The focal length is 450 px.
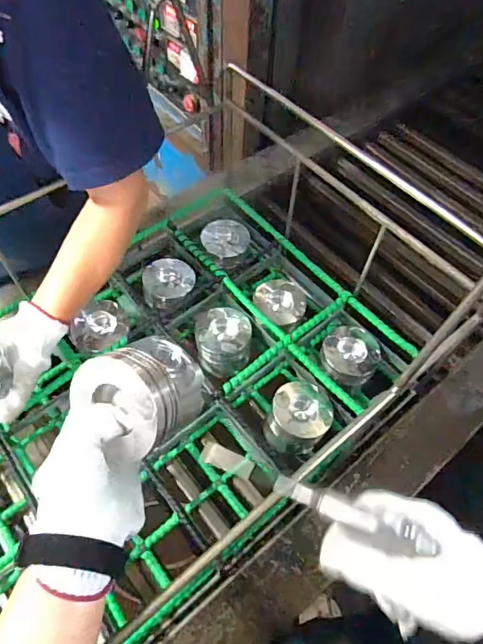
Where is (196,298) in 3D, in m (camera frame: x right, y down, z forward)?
(-0.076, -0.040, 0.761)

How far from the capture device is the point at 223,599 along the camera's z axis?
549 millimetres

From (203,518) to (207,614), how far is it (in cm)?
11.8

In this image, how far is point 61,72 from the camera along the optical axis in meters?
0.488

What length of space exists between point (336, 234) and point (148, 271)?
1.265ft

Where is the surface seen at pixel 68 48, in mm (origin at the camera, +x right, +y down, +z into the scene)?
(-186, -293, 479)

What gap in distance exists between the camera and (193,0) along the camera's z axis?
0.832 meters

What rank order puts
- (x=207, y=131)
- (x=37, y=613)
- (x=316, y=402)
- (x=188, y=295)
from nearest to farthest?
(x=37, y=613)
(x=316, y=402)
(x=188, y=295)
(x=207, y=131)

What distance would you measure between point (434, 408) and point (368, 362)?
0.394 ft

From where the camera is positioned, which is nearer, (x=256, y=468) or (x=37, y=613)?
(x=37, y=613)

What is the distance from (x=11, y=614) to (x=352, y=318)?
0.575 m

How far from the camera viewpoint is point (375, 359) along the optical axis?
68.8 centimetres

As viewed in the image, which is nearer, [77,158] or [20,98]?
[20,98]

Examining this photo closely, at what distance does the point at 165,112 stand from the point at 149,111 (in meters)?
0.645

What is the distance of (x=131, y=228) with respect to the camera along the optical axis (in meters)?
0.598

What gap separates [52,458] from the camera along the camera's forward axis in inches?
13.37

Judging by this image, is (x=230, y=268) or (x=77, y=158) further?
(x=230, y=268)

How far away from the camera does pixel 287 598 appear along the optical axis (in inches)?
21.74

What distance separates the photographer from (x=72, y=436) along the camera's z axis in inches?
13.58

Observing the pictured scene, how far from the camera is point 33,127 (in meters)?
0.507

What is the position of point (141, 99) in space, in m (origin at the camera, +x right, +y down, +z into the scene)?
(-0.121, -0.269, 0.541)

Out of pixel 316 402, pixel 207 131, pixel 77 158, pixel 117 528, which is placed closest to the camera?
pixel 117 528

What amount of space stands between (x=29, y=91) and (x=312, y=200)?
55.6 cm
